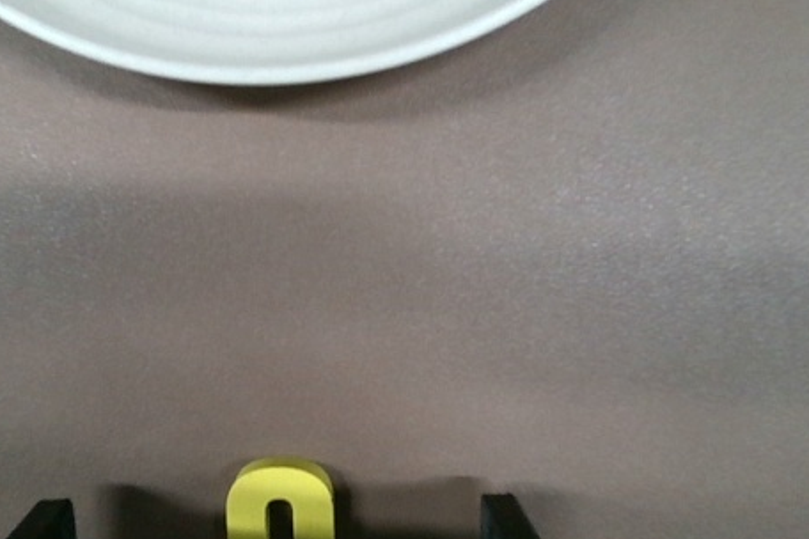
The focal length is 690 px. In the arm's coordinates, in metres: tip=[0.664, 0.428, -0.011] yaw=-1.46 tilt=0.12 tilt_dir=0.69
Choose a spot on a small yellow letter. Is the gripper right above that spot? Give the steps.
Small yellow letter: pixel (281, 484)
Where the gripper would land: (279, 506)
Offset right in the picture ≈ 0.002 m
Offset up in the picture ≈ 0.010 m
Picture right, in the arm's axes = (cos(yaw), sin(yaw)) = (cos(-1.46), sin(-1.46)) = (0.111, -0.994)
Picture up, in the arm's axes = (-sin(yaw), cos(yaw)) = (0.994, 0.111)
Move = offset right × picture right + offset up × picture up = 0.002 × (0.111, -0.994) + 0.010 × (0.994, 0.111) = (0.010, -0.001) m
Target = tip + move = (0.664, 0.428) + (0.010, -0.001) = (0.674, 0.427) m
Distance to move = √(0.010² + (-0.001)²) = 0.010 m
Lined up (within 0.02 m)? 0.010 < 0.02, so yes
